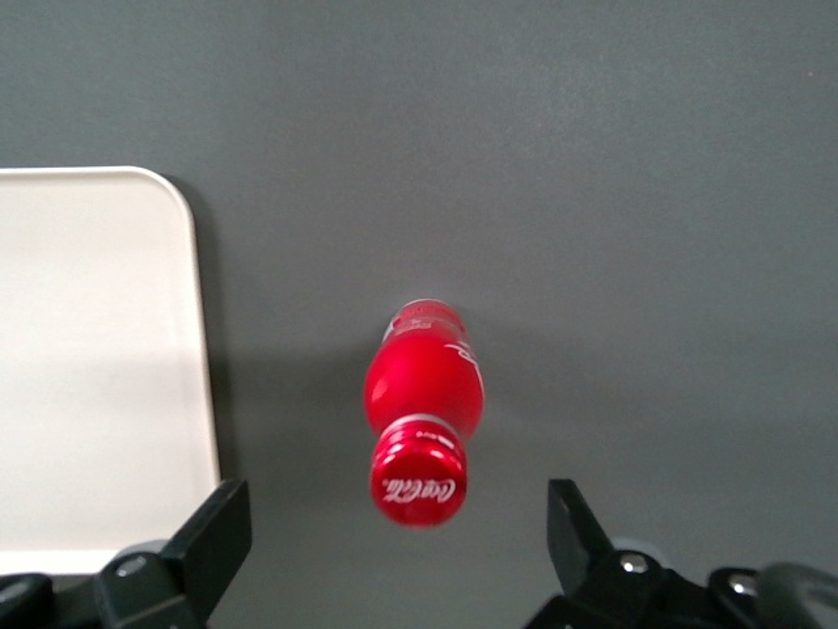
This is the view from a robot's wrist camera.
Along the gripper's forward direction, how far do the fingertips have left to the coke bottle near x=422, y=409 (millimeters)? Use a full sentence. Along where the gripper points, the separation between its tips and the coke bottle near x=422, y=409 is 16 mm.
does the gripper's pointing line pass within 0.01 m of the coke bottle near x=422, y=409 nope
